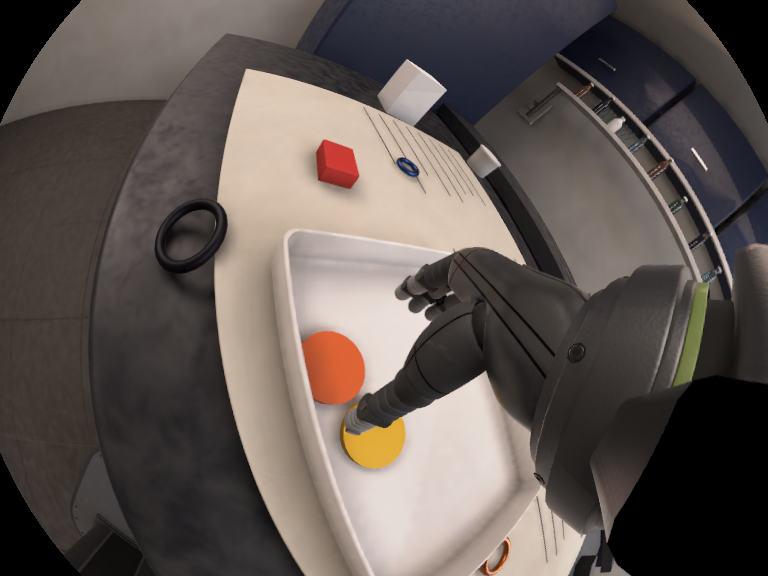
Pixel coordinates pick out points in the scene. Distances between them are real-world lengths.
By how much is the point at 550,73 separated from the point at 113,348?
3.178 m

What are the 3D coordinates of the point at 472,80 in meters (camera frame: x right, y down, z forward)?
(0.578, -1.355, 1.178)

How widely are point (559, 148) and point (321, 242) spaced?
243.8cm

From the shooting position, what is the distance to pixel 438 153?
724 millimetres

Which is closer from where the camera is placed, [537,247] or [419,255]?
[419,255]

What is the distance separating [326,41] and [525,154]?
1954 millimetres

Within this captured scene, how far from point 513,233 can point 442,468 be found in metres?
0.914

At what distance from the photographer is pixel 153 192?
0.198 metres

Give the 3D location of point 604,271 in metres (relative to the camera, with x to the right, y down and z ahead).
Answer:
(1.747, -0.131, 1.453)

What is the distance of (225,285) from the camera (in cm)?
19.8

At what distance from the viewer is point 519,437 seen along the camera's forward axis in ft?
0.978

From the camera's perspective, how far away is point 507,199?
1111 millimetres

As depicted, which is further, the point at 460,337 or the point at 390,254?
the point at 390,254

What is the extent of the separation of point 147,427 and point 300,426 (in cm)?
14.2

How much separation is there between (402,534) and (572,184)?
240.4 cm

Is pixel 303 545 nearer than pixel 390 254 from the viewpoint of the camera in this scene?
Yes

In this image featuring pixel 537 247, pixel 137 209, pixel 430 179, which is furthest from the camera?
pixel 537 247

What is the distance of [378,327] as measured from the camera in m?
0.273

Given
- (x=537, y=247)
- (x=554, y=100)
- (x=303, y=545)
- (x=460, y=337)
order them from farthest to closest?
(x=554, y=100)
(x=537, y=247)
(x=303, y=545)
(x=460, y=337)

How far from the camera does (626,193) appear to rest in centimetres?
122.0

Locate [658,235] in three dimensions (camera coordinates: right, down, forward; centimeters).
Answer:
(207.2, -39.6, 104.7)

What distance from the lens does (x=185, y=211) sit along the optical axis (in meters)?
0.203

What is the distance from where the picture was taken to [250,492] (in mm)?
146
